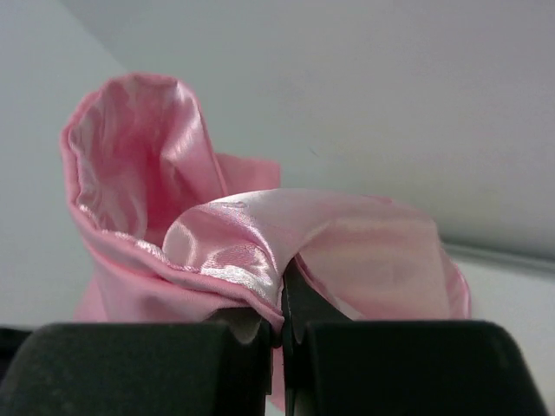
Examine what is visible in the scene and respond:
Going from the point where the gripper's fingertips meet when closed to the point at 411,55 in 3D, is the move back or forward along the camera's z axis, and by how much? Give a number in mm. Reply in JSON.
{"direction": "forward", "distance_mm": 214}

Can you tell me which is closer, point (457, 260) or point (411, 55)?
point (411, 55)

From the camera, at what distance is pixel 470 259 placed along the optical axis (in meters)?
0.569

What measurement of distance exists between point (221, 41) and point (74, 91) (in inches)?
15.27

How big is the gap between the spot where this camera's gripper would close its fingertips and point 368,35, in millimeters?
327

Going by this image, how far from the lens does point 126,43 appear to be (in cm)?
68.8

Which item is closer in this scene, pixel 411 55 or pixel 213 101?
pixel 411 55

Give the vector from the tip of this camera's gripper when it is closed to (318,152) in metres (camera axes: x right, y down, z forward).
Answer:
(0.069, -0.129, 0.472)

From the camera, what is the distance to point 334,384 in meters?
0.032

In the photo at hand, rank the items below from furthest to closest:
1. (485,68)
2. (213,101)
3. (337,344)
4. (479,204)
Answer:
1. (213,101)
2. (479,204)
3. (485,68)
4. (337,344)

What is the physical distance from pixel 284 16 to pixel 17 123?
578 millimetres

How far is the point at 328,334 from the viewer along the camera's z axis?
3.5cm

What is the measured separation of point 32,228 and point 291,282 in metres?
0.786

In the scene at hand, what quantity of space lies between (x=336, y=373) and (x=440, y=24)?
0.375 meters

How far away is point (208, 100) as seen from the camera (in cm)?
69.3

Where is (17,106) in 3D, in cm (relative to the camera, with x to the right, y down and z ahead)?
(-51.4, -20.3, 65.6)

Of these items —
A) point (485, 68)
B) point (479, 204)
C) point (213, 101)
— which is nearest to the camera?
point (485, 68)

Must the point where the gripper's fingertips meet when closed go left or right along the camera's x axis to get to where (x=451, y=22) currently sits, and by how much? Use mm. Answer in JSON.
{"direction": "right", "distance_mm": 159}

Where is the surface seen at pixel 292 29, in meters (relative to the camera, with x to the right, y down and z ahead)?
(0.014, -0.229, 0.430)

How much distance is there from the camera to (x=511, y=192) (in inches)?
17.31

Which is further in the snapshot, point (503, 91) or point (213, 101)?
point (213, 101)

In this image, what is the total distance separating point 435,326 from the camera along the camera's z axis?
34 mm

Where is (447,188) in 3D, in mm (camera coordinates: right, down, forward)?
(246, -32, 505)

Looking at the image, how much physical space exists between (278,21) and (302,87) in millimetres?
102

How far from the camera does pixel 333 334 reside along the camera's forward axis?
3.4cm

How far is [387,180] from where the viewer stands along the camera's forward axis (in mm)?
575

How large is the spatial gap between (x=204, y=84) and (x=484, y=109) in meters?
0.486
